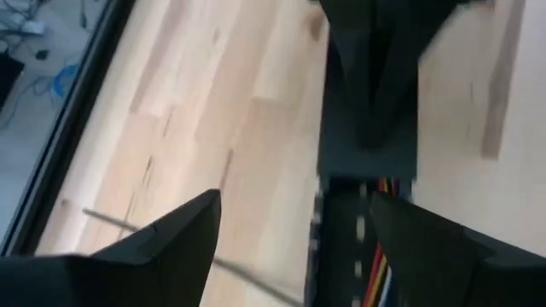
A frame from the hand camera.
For pointing at the black strip @ [21, 239], the required shift in the wrist image is down.
In the gripper's forward direction, the gap from the tips to the black strip @ [21, 239] measures 11.9 cm.
Aligning the TCP with the black strip @ [21, 239] requires a shift to the left.
